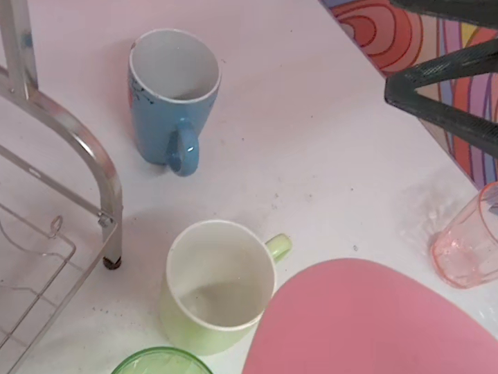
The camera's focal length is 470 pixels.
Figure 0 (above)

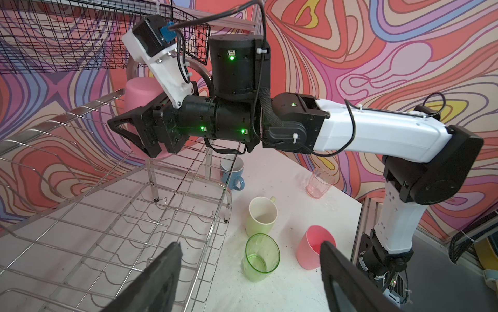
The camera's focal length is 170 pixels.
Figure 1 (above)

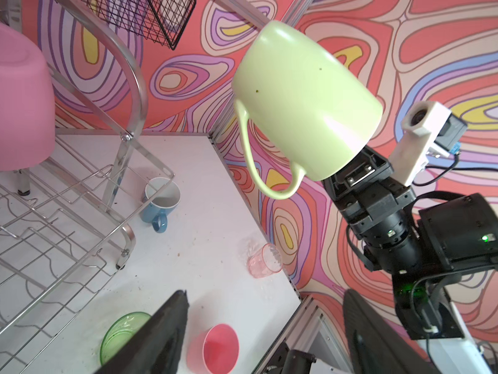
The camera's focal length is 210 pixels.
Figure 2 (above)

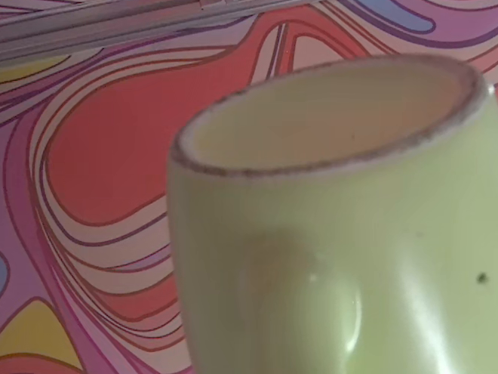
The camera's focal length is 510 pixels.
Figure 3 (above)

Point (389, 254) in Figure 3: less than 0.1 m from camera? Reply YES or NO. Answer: YES
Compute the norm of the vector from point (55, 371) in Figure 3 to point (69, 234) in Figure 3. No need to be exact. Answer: Measured point to point, point (55, 371) in Figure 3 and point (69, 234) in Figure 3 are 0.15 m apart.
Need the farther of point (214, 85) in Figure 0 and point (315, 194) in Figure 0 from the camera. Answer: Of point (214, 85) in Figure 0 and point (315, 194) in Figure 0, the one sitting further away is point (315, 194) in Figure 0.
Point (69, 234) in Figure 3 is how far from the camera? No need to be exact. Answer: From the lens, point (69, 234) in Figure 3 is about 0.65 m away.
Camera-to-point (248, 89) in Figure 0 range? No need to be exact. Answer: Measured from the camera, point (248, 89) in Figure 0 is 0.58 m away.
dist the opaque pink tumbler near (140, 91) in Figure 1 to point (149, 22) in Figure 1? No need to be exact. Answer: The distance of the opaque pink tumbler near (140, 91) in Figure 1 from point (149, 22) in Figure 1 is about 0.08 m.
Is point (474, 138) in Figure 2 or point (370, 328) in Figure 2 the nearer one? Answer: Checking point (474, 138) in Figure 2 against point (370, 328) in Figure 2, the one with less depth is point (370, 328) in Figure 2.
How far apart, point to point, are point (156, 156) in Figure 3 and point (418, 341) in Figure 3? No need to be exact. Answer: Taking depth into account, point (156, 156) in Figure 3 and point (418, 341) in Figure 3 are 0.61 m apart.
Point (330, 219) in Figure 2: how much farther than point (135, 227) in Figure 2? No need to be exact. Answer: The additional distance from the camera to point (330, 219) in Figure 2, beyond point (135, 227) in Figure 2, is 0.12 m.
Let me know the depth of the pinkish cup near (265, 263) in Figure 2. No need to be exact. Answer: The depth at the pinkish cup near (265, 263) in Figure 2 is 0.61 m.
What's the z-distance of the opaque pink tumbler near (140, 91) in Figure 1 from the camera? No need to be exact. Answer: The range from the camera to the opaque pink tumbler near (140, 91) in Figure 1 is 0.24 m.
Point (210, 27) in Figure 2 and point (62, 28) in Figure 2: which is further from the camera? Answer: Between point (210, 27) in Figure 2 and point (62, 28) in Figure 2, the greater distance from the camera belongs to point (210, 27) in Figure 2.
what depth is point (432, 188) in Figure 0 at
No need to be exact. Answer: Point (432, 188) in Figure 0 is at a depth of 0.59 m.
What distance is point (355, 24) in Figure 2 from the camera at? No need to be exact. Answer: The photo places point (355, 24) in Figure 2 at a depth of 0.54 m.
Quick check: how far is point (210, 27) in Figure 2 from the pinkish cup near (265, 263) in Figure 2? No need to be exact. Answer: Measured point to point, point (210, 27) in Figure 2 and the pinkish cup near (265, 263) in Figure 2 are 0.63 m apart.
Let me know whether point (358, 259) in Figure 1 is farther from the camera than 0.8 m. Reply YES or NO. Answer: NO
